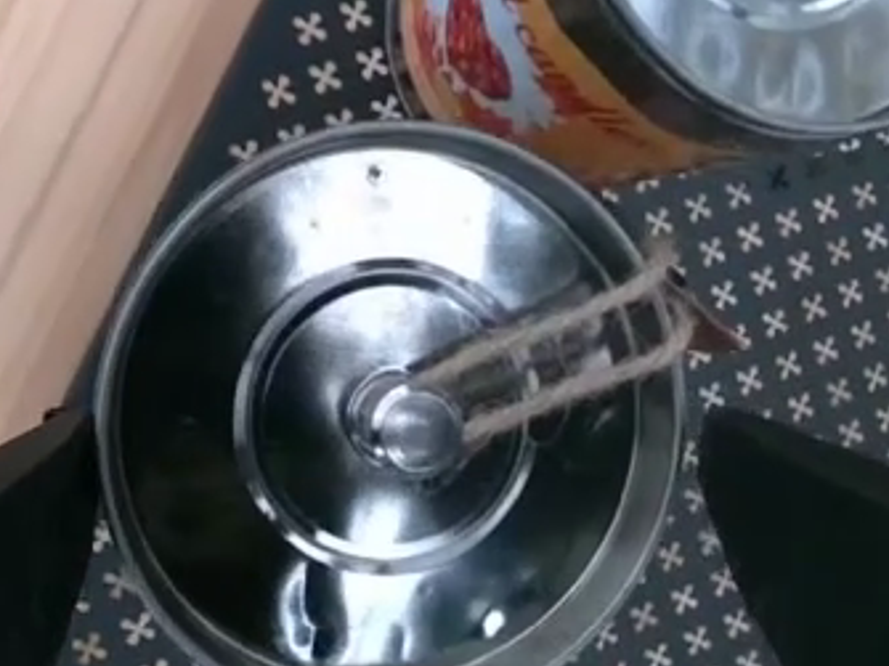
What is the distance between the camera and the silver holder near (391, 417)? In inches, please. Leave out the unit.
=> 4.2
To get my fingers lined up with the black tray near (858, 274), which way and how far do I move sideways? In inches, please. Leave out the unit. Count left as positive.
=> -4.9
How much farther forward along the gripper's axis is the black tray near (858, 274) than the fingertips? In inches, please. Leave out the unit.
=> 4.4
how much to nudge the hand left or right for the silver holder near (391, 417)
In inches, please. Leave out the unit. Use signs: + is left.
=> +0.1
